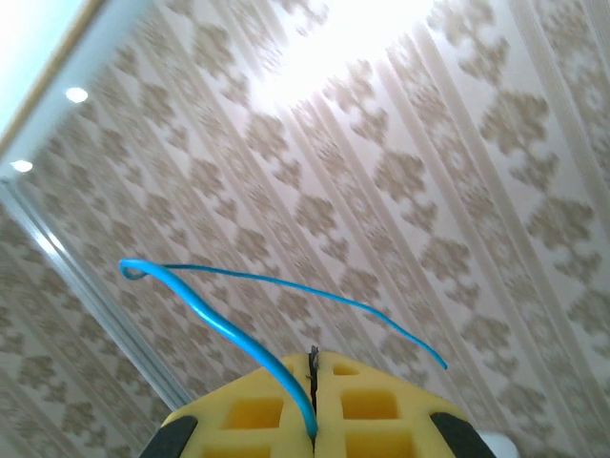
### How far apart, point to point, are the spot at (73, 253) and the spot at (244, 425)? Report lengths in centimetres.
95.8 centimetres

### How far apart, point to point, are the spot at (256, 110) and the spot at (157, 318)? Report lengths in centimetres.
57.4 centimetres

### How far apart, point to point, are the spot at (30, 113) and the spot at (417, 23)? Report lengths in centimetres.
66.0 centimetres

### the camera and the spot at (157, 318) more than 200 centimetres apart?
No

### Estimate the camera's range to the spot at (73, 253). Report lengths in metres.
0.864 metres

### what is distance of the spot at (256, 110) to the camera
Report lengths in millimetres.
518 millimetres

